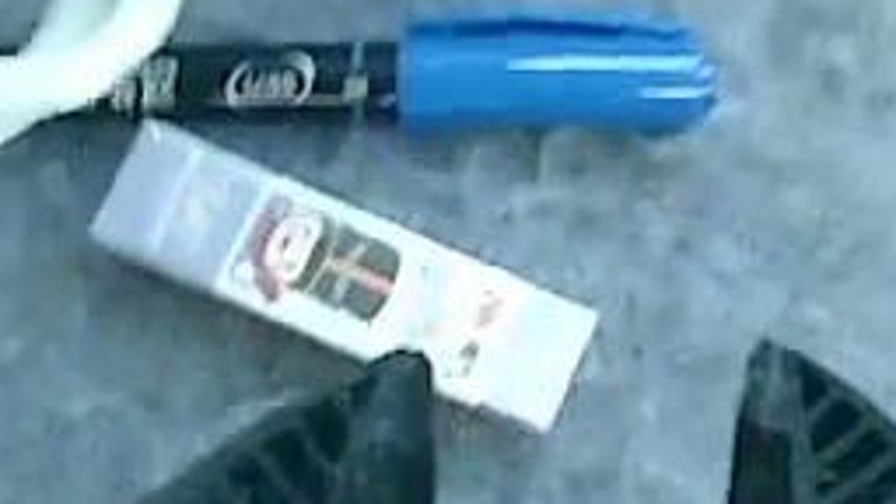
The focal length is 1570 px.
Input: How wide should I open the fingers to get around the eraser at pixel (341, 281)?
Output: 0.016 m.
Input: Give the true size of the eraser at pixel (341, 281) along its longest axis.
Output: 0.061 m.
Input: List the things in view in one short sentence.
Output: There is a black marker with a blue cap, a white block with a cartoon figure, part of a curved white object and two dark gripper fingers on a grey surface.
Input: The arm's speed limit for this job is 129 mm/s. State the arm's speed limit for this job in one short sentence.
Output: The arm's speed limit is 129 mm/s.
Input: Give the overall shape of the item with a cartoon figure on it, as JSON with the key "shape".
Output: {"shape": "rectangular block"}
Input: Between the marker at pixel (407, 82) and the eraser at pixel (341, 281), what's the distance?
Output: 0.028 m.
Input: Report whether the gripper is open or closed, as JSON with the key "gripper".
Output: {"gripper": "open"}
